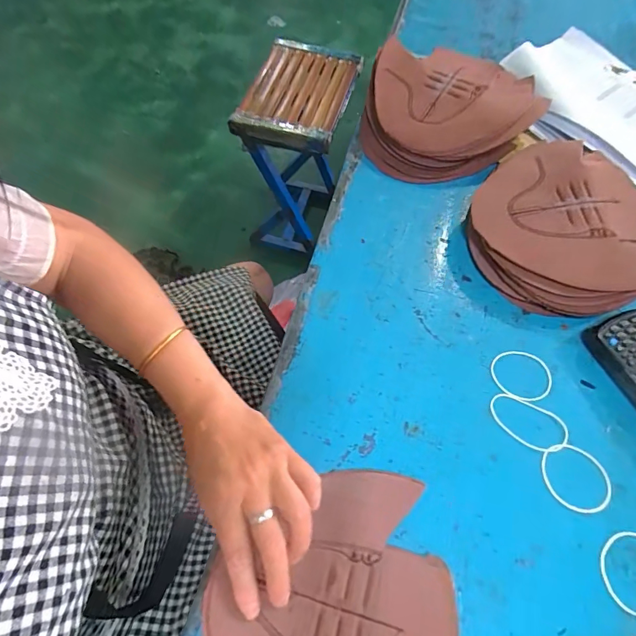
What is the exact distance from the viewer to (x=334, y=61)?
3.330 ft

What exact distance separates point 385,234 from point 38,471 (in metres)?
0.370

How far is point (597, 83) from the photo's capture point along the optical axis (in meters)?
0.589

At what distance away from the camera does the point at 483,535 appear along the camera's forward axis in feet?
1.053

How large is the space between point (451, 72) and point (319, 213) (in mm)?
967

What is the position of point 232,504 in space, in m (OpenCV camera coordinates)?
(-0.060, 0.130, 0.282)

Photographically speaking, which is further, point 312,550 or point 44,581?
point 312,550

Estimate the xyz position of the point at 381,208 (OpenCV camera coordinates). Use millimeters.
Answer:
(75, -129, 477)

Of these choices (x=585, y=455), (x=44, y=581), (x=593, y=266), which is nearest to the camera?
(x=44, y=581)

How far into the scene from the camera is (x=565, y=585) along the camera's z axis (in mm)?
306

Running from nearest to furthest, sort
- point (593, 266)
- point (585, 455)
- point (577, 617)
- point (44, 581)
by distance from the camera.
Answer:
1. point (44, 581)
2. point (577, 617)
3. point (585, 455)
4. point (593, 266)

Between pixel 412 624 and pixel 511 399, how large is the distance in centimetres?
19.9

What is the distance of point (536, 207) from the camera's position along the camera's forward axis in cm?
42.0

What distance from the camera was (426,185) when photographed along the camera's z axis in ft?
1.633

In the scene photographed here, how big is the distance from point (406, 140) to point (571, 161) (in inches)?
7.12

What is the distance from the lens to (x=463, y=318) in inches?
16.12

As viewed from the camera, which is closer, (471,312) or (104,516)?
(104,516)

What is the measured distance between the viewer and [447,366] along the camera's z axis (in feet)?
1.264

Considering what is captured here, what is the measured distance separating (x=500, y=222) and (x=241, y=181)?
1.098 meters

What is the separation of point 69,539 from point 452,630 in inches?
10.07

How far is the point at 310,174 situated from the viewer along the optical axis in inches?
54.50

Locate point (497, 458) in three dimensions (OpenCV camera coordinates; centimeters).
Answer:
(15.4, 12.1, 34.9)

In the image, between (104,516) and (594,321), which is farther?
(594,321)
